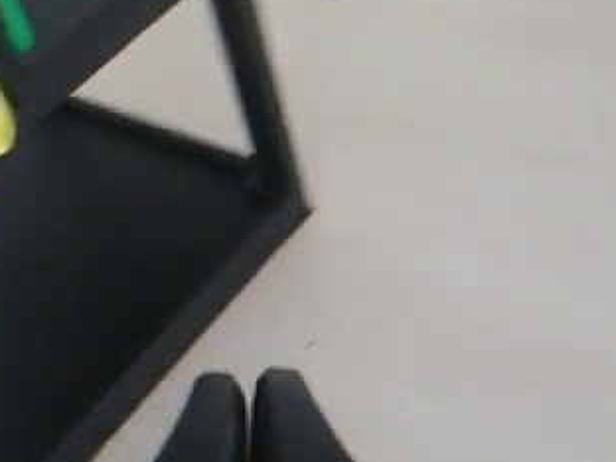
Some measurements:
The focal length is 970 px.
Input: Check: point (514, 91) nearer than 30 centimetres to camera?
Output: No
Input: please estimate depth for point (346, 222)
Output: 51.7 centimetres
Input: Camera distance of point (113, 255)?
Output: 53.3 centimetres
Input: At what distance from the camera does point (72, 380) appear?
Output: 47.6 centimetres
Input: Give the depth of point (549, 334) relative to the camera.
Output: 43.8 centimetres
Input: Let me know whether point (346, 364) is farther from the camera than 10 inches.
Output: Yes
